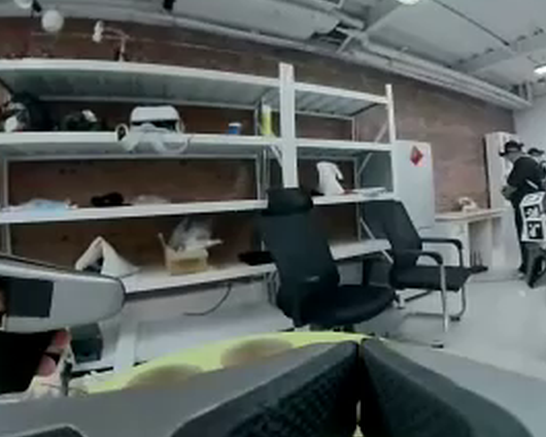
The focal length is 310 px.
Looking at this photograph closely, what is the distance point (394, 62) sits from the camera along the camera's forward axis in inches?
119.43

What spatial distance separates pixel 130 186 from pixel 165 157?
0.343 meters

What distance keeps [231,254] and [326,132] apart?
1.471m

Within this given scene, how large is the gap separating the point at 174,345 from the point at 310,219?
1221 mm

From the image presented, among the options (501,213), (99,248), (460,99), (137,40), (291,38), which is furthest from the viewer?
(460,99)

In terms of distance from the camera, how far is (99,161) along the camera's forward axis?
2.316 meters

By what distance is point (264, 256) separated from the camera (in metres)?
2.347

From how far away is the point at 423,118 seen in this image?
11.638ft

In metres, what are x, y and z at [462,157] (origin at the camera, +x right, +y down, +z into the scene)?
(2.687, -0.859, 3.856)

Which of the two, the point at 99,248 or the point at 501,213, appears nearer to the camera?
the point at 99,248

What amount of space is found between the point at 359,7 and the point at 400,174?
1765 mm

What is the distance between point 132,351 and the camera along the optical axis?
191.0 centimetres

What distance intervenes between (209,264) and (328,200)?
0.971 m

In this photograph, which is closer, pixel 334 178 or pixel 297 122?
pixel 334 178

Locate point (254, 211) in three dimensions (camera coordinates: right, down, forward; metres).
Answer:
(-0.162, -0.060, 2.754)

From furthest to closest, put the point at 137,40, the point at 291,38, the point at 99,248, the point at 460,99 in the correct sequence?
the point at 460,99, the point at 291,38, the point at 137,40, the point at 99,248

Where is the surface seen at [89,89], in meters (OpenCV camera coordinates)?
(-1.335, -0.859, 2.077)

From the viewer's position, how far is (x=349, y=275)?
9.953 feet

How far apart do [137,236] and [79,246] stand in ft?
1.419

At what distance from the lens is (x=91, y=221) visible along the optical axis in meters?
2.319

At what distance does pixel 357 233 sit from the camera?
311.5 centimetres

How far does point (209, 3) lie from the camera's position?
2183mm
